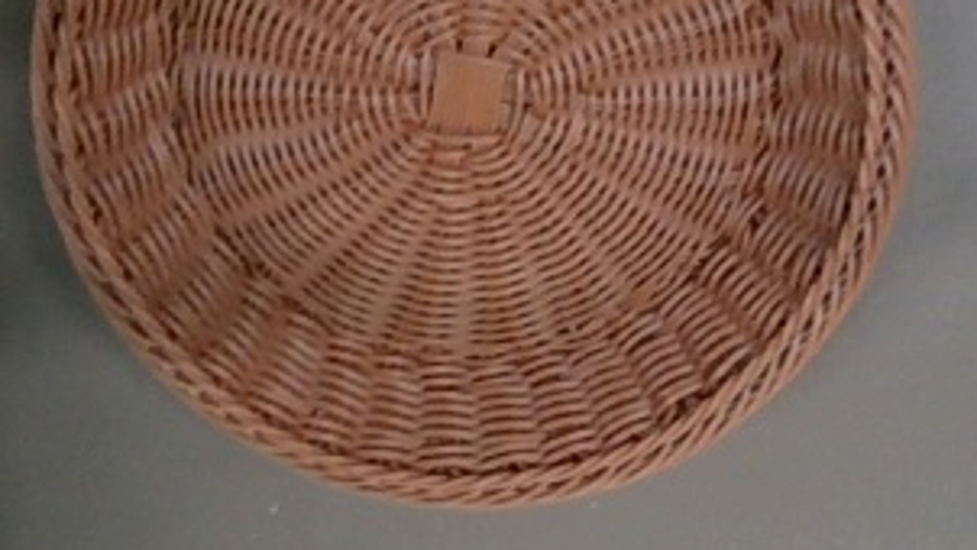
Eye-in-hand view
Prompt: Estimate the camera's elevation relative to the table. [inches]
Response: roughly 18 inches

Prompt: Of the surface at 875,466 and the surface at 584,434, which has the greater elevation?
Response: the surface at 584,434

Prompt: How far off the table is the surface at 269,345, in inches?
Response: roughly 1 inch

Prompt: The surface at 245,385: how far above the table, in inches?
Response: roughly 2 inches

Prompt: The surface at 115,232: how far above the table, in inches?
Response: roughly 2 inches

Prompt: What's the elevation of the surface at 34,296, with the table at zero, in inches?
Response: roughly 0 inches

